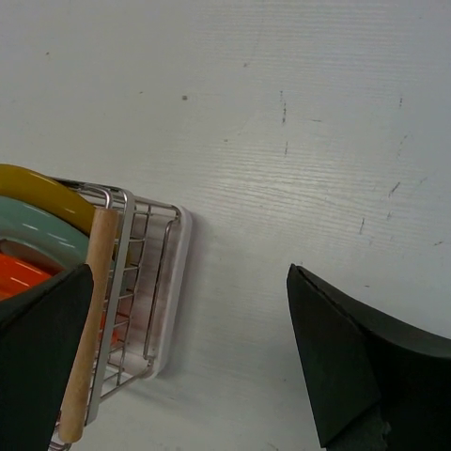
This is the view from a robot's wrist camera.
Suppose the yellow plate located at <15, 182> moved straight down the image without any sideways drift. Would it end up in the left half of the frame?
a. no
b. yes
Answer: b.
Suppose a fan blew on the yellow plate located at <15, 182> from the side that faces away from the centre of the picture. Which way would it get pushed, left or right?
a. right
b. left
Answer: a.
